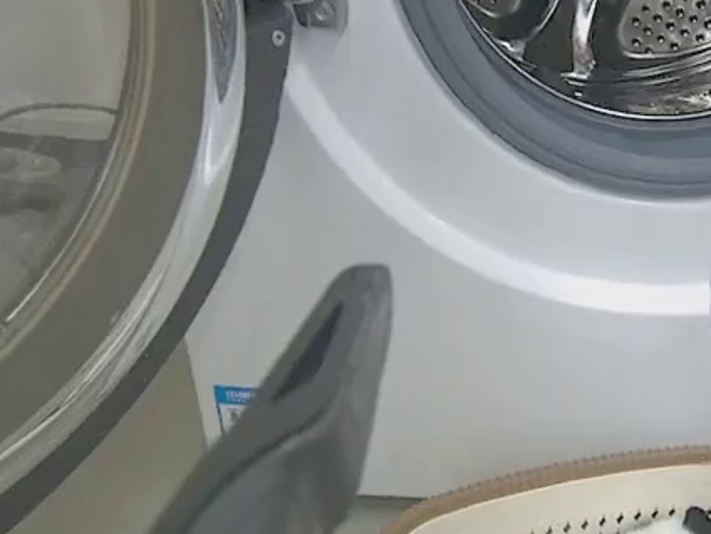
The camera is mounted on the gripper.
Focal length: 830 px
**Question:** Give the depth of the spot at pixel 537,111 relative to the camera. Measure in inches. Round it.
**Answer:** It's 19 inches away.

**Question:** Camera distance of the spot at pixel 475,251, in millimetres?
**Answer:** That's 526 millimetres.

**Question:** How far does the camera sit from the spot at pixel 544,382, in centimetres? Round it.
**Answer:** It's 57 centimetres away.

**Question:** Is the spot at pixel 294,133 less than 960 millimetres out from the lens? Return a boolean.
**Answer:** true

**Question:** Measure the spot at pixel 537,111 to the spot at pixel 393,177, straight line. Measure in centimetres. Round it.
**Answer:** Around 10 centimetres.

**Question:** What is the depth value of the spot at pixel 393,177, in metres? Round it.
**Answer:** That's 0.52 metres.

